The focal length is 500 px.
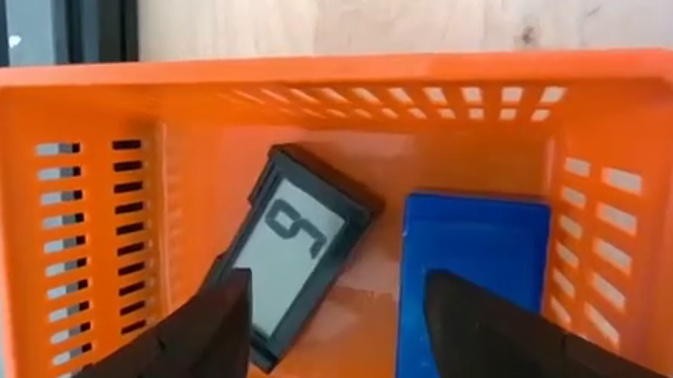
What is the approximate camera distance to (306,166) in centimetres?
14.1

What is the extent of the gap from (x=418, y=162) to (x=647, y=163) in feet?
0.21

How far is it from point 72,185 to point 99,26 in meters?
0.05

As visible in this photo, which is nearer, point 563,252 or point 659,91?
point 659,91

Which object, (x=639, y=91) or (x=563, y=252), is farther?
(x=563, y=252)

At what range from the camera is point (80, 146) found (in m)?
0.14

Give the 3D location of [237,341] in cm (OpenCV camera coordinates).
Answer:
(-1.8, 2.7, 8.6)

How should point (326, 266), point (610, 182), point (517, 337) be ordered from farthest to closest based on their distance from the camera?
point (326, 266) > point (610, 182) > point (517, 337)

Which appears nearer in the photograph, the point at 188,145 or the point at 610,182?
the point at 610,182

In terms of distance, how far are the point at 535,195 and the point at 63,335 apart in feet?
0.46

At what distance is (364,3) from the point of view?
0.14 meters

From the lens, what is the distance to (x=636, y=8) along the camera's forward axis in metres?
0.12

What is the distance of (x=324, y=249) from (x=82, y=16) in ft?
0.34

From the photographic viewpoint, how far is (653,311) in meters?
0.08

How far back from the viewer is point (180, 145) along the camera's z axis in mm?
163

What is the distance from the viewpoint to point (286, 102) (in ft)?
0.38

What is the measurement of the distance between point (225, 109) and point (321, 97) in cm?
3.7

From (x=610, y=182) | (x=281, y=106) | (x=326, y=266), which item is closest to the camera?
(x=610, y=182)

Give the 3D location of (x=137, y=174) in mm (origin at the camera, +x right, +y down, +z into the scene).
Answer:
(-65, -5, 157)

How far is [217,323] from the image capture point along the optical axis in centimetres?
7.6

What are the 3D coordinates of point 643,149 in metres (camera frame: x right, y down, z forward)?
(0.052, -0.007, 0.089)

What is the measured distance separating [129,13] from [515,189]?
131 millimetres

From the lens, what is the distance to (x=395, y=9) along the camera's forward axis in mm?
139
